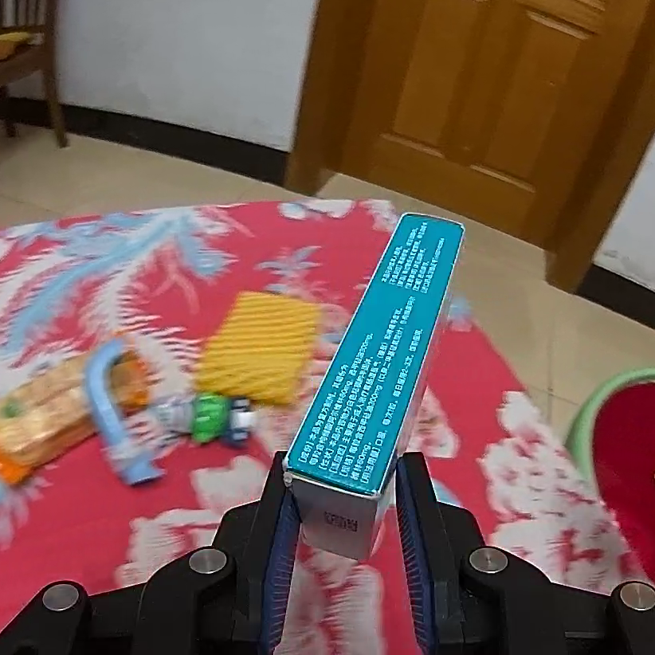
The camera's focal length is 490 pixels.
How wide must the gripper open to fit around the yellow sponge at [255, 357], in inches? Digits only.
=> 2.2
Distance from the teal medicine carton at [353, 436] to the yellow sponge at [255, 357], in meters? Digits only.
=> 0.190
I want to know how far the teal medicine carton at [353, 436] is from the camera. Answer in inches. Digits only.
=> 3.8
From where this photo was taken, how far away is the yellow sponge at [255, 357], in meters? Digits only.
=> 0.277
